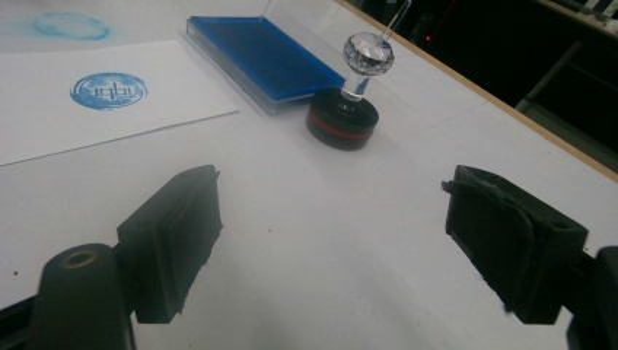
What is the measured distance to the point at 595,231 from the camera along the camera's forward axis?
266mm

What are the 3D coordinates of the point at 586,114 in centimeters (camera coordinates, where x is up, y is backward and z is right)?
(25.7, -133.9, 118.6)

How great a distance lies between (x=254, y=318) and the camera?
133mm

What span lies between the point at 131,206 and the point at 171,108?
8.4 centimetres

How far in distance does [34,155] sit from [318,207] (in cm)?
15.0

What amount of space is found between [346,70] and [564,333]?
0.920ft

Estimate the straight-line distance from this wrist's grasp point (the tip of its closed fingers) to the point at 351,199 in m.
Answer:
0.093

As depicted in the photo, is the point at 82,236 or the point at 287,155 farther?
the point at 287,155

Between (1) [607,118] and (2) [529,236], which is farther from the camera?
(1) [607,118]

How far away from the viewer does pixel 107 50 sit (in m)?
0.239

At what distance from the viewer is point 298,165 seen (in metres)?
0.210

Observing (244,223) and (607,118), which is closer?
(244,223)

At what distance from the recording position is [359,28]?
0.463 m

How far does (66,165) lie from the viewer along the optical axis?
0.159 meters

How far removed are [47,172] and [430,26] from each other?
2.087 meters

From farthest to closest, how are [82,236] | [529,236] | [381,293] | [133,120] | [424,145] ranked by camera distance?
[424,145] > [133,120] > [381,293] > [82,236] > [529,236]

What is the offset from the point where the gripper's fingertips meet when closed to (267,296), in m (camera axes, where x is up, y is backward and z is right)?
(-0.048, -0.029, -0.027)

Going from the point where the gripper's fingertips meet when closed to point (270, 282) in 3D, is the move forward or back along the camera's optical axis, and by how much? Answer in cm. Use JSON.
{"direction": "forward", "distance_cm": 3.5}

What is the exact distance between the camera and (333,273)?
160 millimetres

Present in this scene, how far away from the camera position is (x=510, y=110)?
18.25 inches

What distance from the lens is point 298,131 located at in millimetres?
236

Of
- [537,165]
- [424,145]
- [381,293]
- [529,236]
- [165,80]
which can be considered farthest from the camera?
[537,165]

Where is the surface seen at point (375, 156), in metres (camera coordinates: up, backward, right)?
(0.014, -0.244, 0.052)

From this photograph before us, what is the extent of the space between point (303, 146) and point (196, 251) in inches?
6.07

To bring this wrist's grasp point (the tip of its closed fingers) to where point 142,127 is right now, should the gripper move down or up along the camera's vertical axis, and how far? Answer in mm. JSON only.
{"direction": "up", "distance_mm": 35}

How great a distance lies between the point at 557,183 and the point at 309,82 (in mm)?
259

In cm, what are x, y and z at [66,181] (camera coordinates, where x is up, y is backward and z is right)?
(-0.3, -15.2, -11.7)
